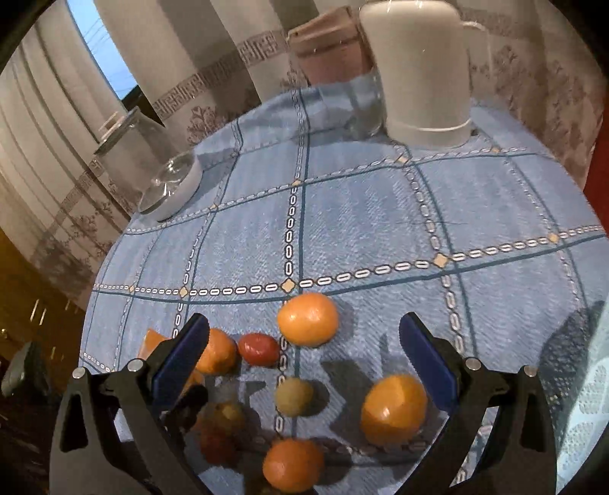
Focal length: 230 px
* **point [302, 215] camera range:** 0.230 metres
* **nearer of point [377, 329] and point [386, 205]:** point [377, 329]
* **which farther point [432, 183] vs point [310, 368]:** point [432, 183]
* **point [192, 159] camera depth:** 0.369 metres
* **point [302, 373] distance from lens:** 0.150 metres
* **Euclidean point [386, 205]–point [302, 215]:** 0.082 metres
